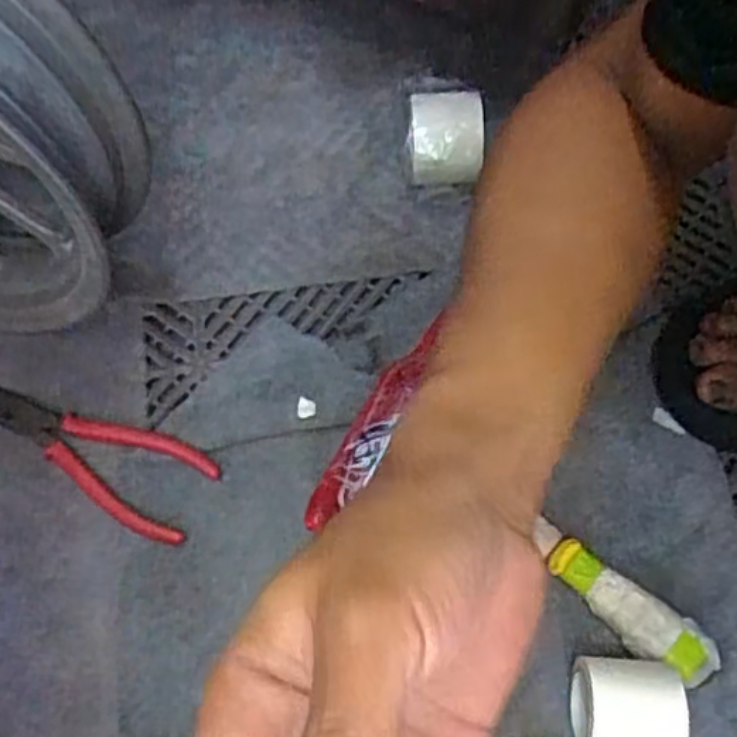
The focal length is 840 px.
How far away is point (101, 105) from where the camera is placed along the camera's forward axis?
1.410 feet

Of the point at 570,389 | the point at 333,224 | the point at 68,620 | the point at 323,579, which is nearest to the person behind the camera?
the point at 323,579

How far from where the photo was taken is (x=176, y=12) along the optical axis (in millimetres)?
707

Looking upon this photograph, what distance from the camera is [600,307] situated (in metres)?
0.321

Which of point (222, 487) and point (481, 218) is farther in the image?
point (222, 487)

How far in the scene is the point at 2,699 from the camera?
0.487m

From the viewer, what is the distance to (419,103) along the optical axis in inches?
23.54

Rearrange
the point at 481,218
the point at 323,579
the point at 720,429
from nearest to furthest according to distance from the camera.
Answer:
the point at 323,579 < the point at 481,218 < the point at 720,429

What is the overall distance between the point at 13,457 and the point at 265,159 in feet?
0.948

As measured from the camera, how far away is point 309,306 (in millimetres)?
602

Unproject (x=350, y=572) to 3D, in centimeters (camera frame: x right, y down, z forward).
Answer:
(-0.5, 5.1, 21.0)

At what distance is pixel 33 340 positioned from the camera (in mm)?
564

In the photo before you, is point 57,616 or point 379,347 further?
point 379,347

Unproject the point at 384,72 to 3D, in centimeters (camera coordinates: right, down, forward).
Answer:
(1.2, -23.7, 68.0)

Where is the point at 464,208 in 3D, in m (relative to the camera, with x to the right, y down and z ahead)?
(0.070, -0.117, 0.622)

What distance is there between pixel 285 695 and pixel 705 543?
396 millimetres

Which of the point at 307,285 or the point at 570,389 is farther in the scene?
the point at 307,285

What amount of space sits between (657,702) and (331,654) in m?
0.328

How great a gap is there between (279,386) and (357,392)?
51 millimetres

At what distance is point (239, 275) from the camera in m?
0.609

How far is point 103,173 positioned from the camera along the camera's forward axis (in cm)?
45.3

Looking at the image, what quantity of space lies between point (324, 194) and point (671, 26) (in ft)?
1.111

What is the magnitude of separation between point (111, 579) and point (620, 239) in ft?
1.190
